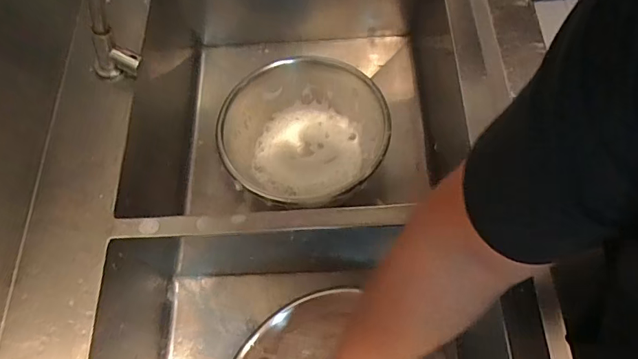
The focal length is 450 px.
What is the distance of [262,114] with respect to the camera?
819 mm

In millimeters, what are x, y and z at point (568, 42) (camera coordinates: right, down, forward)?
(135, -74, 246)

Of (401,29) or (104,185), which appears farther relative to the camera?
(401,29)

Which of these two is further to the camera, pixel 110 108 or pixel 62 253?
pixel 110 108

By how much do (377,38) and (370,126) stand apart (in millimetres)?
219

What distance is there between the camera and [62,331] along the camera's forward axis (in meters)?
0.492

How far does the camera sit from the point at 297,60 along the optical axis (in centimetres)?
75.4

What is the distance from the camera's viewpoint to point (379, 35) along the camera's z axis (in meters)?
0.890

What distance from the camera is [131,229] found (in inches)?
21.06

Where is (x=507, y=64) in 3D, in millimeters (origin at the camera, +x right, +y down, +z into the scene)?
(240, -145, 575)

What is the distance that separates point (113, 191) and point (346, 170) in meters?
0.368

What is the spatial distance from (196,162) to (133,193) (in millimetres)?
147

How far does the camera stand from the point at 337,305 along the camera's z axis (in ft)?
1.867

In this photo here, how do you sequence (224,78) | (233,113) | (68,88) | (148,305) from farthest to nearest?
(224,78) > (233,113) > (148,305) > (68,88)

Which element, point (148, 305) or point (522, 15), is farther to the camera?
point (148, 305)

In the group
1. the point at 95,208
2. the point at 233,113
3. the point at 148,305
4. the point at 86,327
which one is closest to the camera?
the point at 86,327

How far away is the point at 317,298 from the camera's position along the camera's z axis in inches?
22.18

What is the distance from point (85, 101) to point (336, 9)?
467mm

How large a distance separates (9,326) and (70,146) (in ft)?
0.725

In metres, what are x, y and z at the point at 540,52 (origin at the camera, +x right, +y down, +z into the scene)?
(0.291, -0.167, 0.597)

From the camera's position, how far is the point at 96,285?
0.513m

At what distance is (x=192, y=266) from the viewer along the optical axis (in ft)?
2.356

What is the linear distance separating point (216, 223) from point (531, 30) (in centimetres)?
47.6
